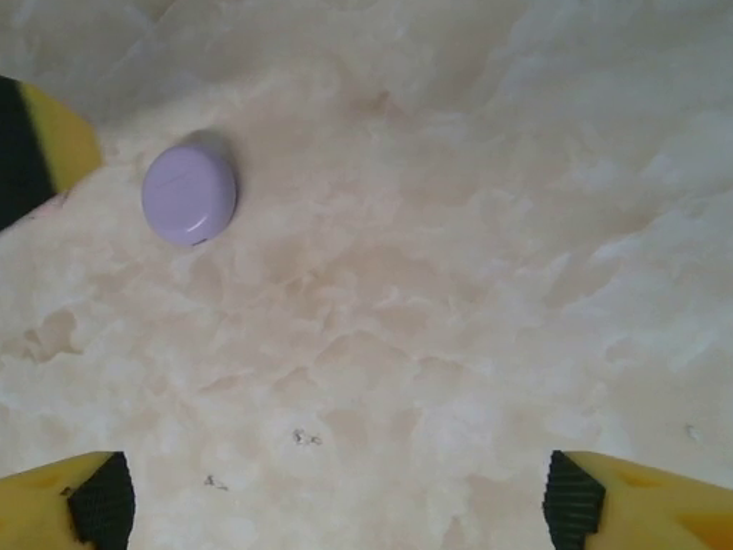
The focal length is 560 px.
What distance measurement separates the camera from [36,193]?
6.39 inches

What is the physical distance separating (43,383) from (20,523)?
11.02 inches

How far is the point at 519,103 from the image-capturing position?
23.2 centimetres

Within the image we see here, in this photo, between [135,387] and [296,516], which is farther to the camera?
[135,387]

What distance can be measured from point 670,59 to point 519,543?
19.3cm

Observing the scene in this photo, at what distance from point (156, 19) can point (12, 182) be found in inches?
7.11

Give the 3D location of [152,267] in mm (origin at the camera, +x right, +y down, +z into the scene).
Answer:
(-112, -4, 287)

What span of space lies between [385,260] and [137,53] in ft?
0.61

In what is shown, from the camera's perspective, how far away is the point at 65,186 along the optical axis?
17.0 centimetres

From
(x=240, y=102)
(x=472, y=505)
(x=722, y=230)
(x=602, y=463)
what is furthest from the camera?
(x=240, y=102)

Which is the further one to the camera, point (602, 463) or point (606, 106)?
point (606, 106)

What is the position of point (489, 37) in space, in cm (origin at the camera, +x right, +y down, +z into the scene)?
(5.2, -10.0, 23.8)

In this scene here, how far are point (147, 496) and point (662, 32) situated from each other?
307mm

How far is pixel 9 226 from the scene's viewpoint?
0.16 meters

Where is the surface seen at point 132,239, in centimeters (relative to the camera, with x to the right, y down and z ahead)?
(-12.5, -1.9, 29.2)

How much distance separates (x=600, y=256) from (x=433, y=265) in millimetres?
64

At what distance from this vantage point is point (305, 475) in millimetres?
250

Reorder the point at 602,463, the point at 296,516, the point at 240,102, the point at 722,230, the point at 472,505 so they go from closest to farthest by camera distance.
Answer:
the point at 602,463, the point at 722,230, the point at 472,505, the point at 296,516, the point at 240,102

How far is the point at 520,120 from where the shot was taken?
0.758ft

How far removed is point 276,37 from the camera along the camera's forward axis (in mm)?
272

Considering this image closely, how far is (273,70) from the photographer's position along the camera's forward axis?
0.889 ft

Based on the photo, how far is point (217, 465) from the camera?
0.869ft
